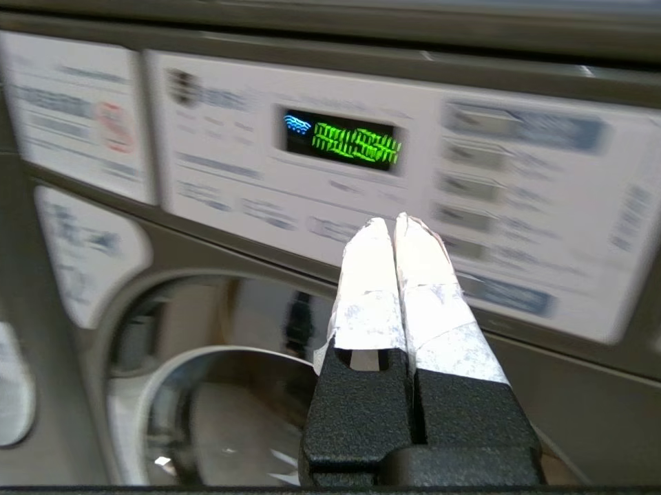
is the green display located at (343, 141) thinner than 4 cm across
yes
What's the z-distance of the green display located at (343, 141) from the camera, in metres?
0.245
